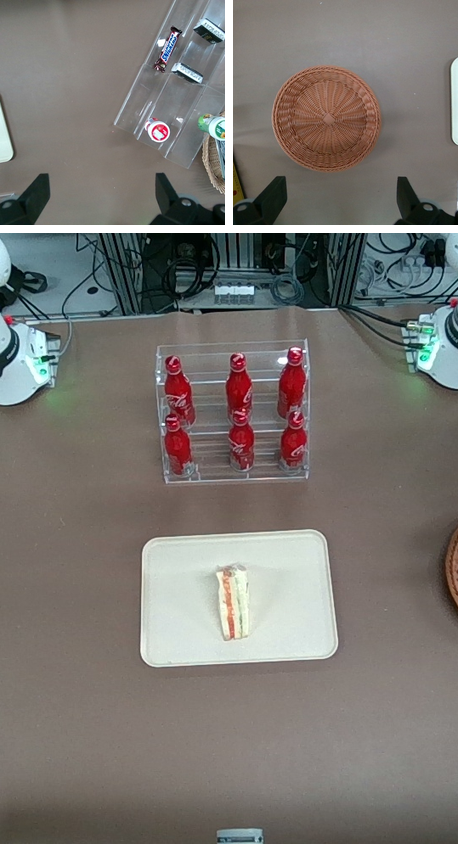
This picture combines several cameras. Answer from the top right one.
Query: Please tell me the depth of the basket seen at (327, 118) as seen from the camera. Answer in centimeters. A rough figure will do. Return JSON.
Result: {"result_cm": 55}
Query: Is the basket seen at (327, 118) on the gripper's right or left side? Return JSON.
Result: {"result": "left"}
